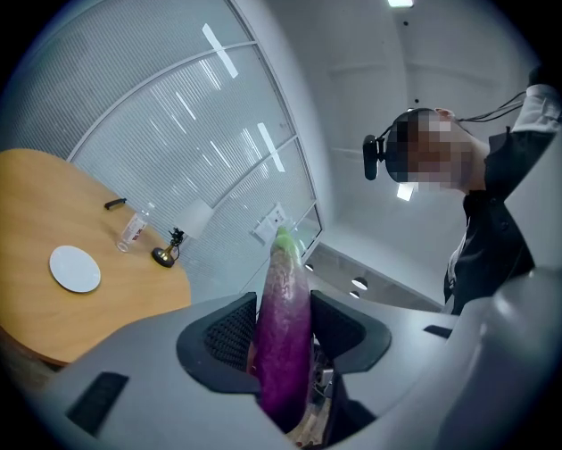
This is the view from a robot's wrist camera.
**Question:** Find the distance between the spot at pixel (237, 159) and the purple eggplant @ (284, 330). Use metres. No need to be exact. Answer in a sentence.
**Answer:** The direct distance between the spot at pixel (237, 159) and the purple eggplant @ (284, 330) works out to 1.3 m.

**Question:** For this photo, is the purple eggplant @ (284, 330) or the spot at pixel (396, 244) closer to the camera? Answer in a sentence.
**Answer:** Checking the purple eggplant @ (284, 330) against the spot at pixel (396, 244), the one with less depth is the purple eggplant @ (284, 330).

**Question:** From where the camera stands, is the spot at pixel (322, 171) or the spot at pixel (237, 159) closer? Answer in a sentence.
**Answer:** Between the spot at pixel (322, 171) and the spot at pixel (237, 159), the one that comes first in depth is the spot at pixel (237, 159).

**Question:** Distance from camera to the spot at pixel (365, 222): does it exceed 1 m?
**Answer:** yes

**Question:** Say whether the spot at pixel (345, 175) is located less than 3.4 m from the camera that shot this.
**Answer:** yes

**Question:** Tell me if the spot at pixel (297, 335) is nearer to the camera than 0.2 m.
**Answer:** yes

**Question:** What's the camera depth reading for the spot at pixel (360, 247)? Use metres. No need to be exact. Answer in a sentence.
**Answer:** The range from the camera to the spot at pixel (360, 247) is 2.3 m.

